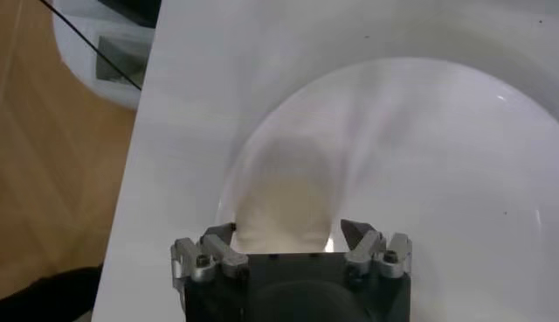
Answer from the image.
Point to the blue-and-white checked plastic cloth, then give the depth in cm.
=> No blue-and-white checked plastic cloth in view.
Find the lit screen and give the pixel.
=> Can't see any lit screen.
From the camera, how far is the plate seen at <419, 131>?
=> 25.5 centimeters.
